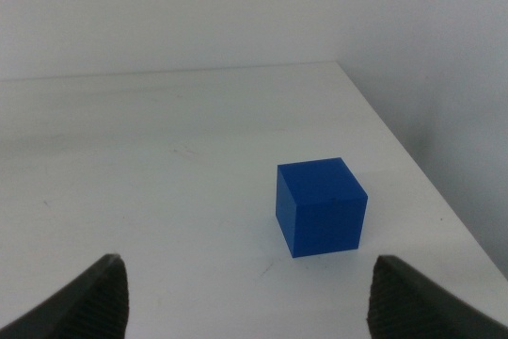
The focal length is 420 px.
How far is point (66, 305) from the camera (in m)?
0.09
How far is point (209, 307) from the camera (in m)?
0.28
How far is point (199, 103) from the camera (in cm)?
53.4
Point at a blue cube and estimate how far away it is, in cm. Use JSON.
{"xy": [320, 204], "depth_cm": 28.7}
